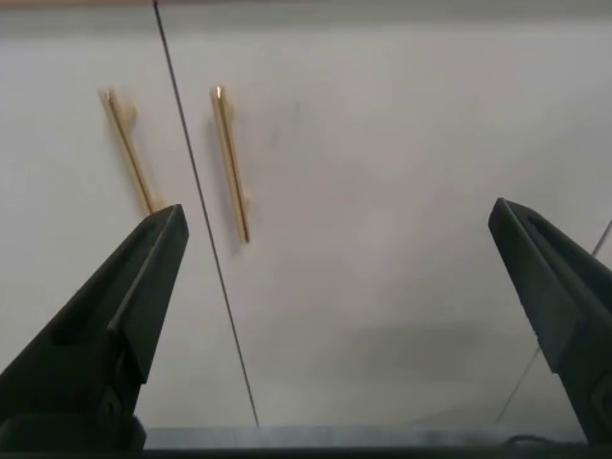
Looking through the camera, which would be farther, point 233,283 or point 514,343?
point 514,343

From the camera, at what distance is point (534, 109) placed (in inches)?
12.34

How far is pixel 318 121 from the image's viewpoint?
1.049 ft

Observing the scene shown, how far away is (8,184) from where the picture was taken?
361mm

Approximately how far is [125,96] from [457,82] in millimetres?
243

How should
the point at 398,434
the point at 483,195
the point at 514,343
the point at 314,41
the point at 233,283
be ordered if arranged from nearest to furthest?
1. the point at 314,41
2. the point at 483,195
3. the point at 233,283
4. the point at 514,343
5. the point at 398,434

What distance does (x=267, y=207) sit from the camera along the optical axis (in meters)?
0.381

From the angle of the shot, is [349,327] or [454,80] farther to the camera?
[349,327]

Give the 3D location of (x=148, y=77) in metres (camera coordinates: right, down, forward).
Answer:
(-0.112, -0.109, 0.294)

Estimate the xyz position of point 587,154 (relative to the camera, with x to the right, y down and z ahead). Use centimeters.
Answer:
(23.9, -6.3, 34.3)

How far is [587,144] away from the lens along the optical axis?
33.6 centimetres

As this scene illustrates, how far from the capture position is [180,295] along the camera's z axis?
0.472 m

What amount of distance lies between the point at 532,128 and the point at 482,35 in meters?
0.094

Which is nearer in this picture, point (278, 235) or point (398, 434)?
point (278, 235)

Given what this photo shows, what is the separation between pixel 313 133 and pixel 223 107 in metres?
0.073

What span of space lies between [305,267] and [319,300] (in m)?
0.061

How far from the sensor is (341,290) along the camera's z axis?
0.466 meters

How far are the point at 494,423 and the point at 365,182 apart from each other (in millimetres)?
624

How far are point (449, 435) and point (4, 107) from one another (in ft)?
2.632

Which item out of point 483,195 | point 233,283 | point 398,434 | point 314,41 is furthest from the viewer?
point 398,434

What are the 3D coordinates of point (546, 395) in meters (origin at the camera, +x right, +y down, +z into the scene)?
(0.409, 0.283, 0.684)

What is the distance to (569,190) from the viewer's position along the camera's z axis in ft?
1.209

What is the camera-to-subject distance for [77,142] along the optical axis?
0.332 meters
